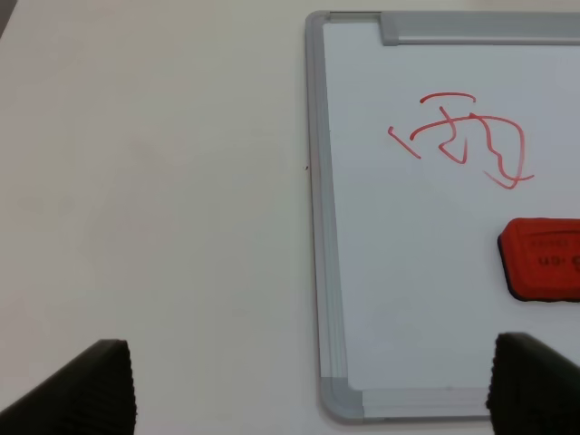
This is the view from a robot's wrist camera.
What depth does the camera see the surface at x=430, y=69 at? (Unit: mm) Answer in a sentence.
The surface at x=430, y=69 lies at roughly 508 millimetres from the camera.
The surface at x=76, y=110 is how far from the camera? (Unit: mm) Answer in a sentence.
The camera is separated from the surface at x=76, y=110 by 468 millimetres.
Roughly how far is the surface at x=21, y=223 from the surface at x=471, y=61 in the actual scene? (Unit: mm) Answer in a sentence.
Between the surface at x=21, y=223 and the surface at x=471, y=61, the distance is 407 millimetres.
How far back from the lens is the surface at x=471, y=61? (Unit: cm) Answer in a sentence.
The surface at x=471, y=61 lies at roughly 51.5 centimetres from the camera.
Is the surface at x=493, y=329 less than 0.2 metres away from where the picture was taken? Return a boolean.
false
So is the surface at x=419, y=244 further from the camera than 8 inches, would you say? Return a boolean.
true
